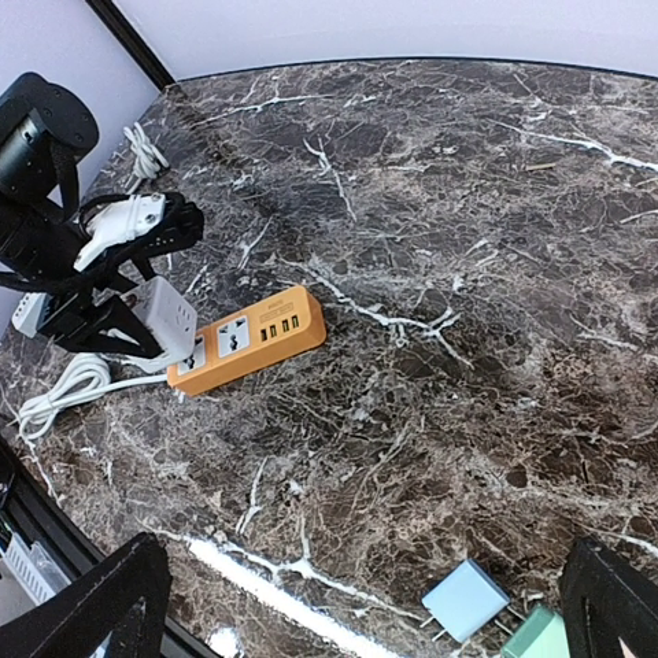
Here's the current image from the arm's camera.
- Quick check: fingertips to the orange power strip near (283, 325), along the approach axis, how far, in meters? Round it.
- That'd be 0.30 m.
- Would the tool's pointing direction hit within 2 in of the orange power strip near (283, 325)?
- nope
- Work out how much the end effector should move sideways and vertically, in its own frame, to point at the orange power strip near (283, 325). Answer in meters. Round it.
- Move the gripper 0.07 m to the left and 0.08 m down.
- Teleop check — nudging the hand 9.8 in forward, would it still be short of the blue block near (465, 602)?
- nope
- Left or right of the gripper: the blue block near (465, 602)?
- Pretty sure it's right.
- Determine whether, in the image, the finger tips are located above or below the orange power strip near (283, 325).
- The finger tips appear below the orange power strip near (283, 325) in the image.
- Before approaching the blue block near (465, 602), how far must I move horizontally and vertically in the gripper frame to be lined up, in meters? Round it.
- The in-plane displacement from the gripper axis to the blue block near (465, 602) amounts to 0.06 m to the right and 0.19 m down.
